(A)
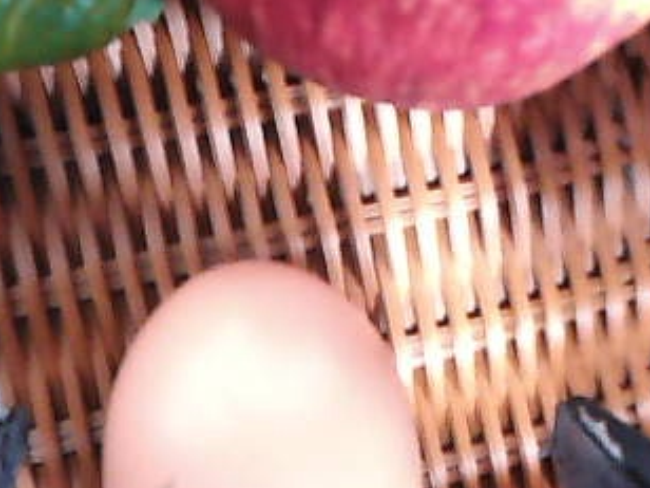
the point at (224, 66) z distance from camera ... 14.9cm
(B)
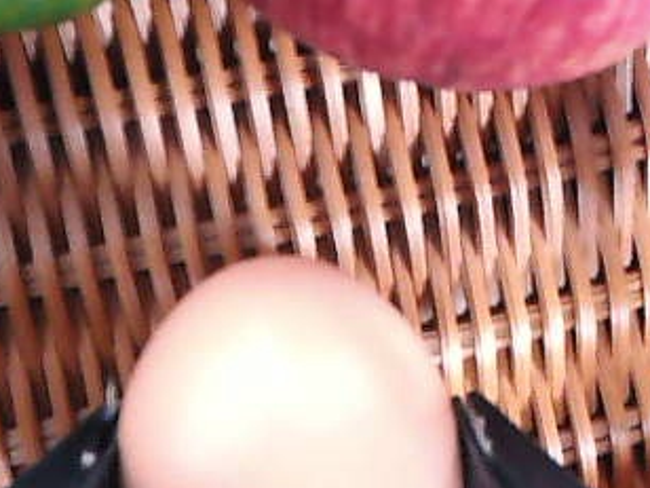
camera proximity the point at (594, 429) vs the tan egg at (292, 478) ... the tan egg at (292, 478)
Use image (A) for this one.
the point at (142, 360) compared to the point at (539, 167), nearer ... the point at (142, 360)
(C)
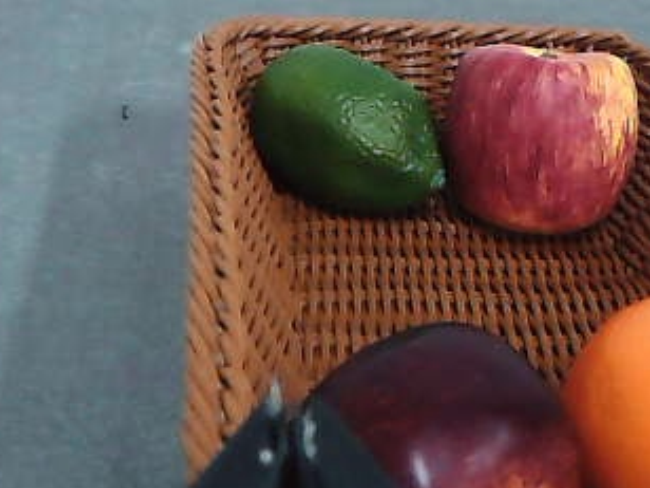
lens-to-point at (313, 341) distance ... 31.5cm
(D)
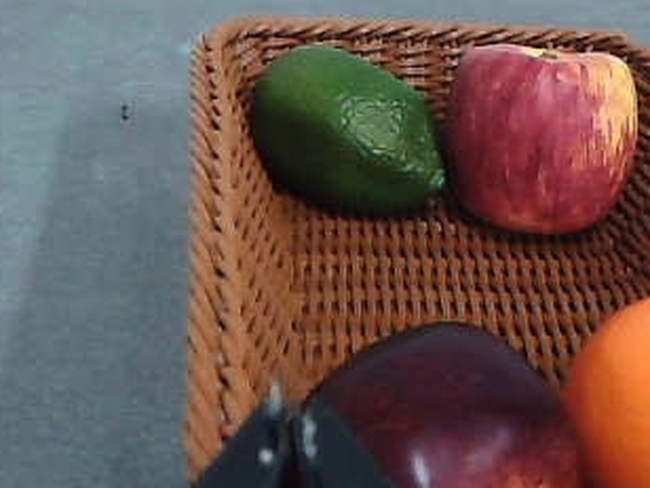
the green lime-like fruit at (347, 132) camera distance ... 35.0cm
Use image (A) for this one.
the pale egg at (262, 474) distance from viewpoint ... 11.7cm
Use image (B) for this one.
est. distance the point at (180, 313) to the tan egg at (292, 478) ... 2.4cm
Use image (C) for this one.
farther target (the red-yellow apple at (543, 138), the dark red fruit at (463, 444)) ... the red-yellow apple
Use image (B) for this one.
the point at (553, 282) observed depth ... 14.4cm
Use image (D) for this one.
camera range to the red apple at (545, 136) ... 33.7cm
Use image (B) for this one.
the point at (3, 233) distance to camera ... 13.5cm
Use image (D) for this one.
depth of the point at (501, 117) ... 34.2cm
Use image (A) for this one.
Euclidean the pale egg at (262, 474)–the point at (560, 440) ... 3.9cm
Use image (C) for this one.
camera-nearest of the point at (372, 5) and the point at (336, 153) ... the point at (336, 153)
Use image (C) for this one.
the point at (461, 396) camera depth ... 21.2cm
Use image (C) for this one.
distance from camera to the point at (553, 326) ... 33.4cm
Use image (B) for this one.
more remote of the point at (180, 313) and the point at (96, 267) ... the point at (96, 267)
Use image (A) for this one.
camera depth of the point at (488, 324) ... 15.9cm
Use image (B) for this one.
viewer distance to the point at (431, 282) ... 14.3cm
